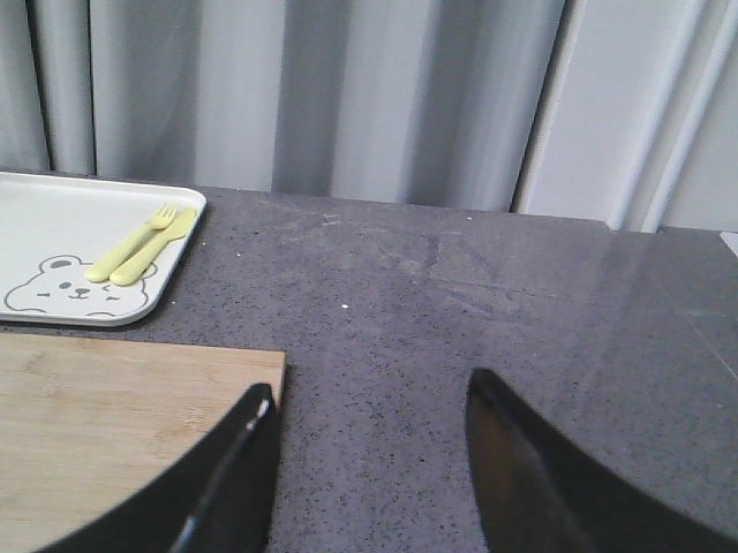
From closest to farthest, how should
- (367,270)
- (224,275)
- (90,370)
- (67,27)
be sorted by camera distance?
(90,370) < (224,275) < (367,270) < (67,27)

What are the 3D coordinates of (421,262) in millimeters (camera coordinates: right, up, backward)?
(61, 1, -620)

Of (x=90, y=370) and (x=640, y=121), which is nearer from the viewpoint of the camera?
(x=90, y=370)

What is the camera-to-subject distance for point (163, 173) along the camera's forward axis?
0.76 metres

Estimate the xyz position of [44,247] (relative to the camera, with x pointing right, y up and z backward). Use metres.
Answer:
(-0.313, 0.016, -0.559)

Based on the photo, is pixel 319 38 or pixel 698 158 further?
pixel 698 158

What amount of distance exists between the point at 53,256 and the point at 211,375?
0.25 m

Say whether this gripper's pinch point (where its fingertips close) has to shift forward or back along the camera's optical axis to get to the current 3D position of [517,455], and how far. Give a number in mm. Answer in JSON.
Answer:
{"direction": "back", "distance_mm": 35}

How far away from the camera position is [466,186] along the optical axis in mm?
754

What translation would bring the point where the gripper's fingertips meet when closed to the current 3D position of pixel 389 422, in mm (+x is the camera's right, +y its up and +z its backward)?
(14, -83, -296)

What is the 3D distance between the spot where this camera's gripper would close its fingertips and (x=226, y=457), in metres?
0.04

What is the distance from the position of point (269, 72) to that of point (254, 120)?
6.4 cm

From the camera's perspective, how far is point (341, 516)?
1.123 ft

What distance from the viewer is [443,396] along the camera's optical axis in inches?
17.37

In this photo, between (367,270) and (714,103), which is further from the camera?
(714,103)

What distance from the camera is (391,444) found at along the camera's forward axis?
39.6 cm

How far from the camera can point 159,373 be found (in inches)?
15.99

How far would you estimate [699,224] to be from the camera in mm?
767

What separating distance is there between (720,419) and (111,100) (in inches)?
27.79

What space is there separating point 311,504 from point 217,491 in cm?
29.7

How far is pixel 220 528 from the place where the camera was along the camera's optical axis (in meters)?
0.07

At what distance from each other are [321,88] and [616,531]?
680mm

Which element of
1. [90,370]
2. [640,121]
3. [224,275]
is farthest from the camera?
[640,121]

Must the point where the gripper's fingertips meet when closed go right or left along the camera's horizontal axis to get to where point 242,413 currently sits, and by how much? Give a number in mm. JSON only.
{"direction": "left", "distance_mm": 24}

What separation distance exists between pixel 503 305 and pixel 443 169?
0.25 metres

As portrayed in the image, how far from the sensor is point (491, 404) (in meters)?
0.10

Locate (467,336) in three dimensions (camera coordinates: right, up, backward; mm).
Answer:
(92, -67, -513)
